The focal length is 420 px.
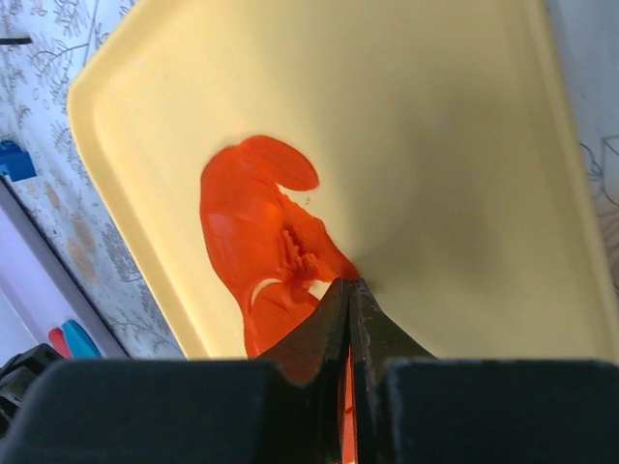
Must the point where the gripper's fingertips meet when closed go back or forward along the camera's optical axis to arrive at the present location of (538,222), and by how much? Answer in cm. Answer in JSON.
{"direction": "back", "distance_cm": 5.0}

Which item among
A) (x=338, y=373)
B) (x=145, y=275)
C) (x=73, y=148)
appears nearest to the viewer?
(x=338, y=373)

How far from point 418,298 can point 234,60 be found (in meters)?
0.099

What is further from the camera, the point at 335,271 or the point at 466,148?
the point at 335,271

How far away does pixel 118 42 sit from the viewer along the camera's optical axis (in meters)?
0.172

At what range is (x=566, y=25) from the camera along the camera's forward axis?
82mm

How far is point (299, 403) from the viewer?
0.045 meters

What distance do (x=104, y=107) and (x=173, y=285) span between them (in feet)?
0.318

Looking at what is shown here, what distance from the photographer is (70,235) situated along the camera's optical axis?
33.8cm

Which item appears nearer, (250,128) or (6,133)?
(250,128)

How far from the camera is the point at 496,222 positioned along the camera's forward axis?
0.106 m

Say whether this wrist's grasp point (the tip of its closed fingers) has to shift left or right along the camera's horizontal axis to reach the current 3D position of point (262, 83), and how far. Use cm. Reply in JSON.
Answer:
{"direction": "left", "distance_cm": 3.0}

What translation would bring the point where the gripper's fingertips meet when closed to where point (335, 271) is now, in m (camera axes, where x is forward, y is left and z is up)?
(0.003, 0.005, 0.006)

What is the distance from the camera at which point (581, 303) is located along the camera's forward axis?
0.100 meters

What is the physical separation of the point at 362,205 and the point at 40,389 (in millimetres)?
106

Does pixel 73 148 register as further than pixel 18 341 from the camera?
No

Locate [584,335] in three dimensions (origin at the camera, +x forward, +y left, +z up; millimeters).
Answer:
(103, -73, -28)

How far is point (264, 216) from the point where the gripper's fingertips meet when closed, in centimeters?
4.4

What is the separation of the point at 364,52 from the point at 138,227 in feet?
0.543

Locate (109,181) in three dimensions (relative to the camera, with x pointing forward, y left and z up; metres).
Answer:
(0.223, 0.100, 0.026)

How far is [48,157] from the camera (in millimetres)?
298

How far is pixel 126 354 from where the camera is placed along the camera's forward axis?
0.370 m

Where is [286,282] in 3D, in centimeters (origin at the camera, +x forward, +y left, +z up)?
(17.3, 0.9, -2.1)

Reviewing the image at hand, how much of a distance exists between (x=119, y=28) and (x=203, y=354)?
174 mm

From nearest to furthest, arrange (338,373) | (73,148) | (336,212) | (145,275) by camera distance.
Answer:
(338,373) → (336,212) → (145,275) → (73,148)

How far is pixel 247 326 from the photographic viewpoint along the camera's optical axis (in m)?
0.210

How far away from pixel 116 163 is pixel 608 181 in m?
0.211
